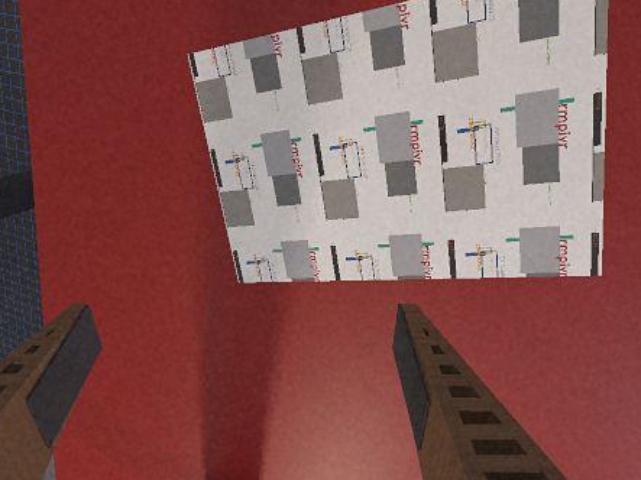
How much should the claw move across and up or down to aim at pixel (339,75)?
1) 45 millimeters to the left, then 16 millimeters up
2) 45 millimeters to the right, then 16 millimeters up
2
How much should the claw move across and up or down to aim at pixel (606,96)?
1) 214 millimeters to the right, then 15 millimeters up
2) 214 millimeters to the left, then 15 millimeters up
1
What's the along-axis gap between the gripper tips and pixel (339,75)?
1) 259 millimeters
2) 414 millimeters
1
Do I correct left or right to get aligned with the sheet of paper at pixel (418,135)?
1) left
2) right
2
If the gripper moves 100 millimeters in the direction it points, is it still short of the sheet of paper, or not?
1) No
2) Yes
2
